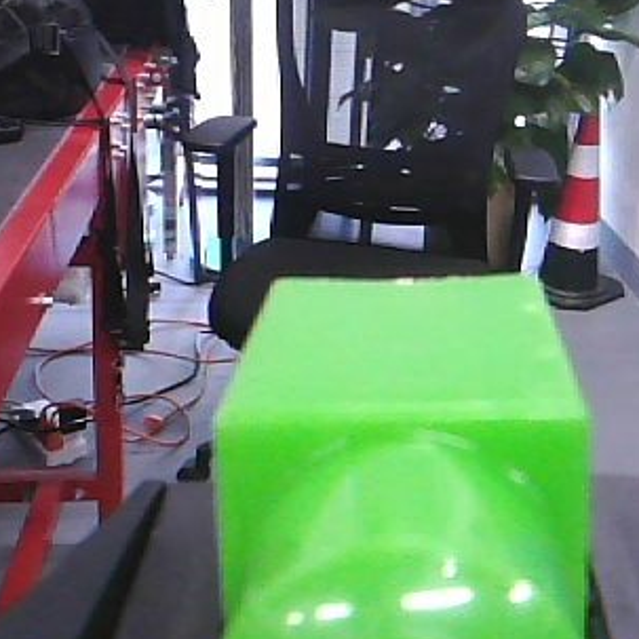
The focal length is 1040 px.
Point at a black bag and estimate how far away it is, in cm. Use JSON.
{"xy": [41, 53], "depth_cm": 132.5}
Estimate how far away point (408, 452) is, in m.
0.087
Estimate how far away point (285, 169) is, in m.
1.982
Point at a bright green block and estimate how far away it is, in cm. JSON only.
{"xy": [401, 422], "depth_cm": 8.9}
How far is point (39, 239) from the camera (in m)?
1.045
